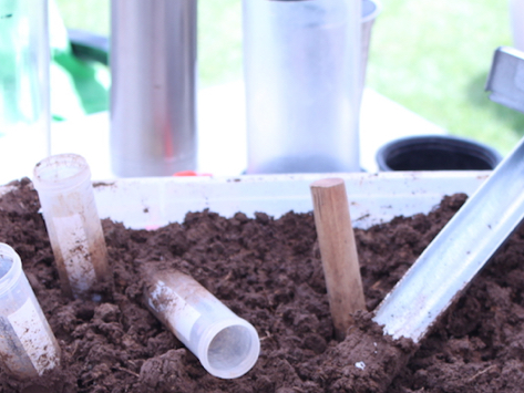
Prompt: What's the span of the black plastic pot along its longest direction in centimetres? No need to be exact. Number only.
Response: 9

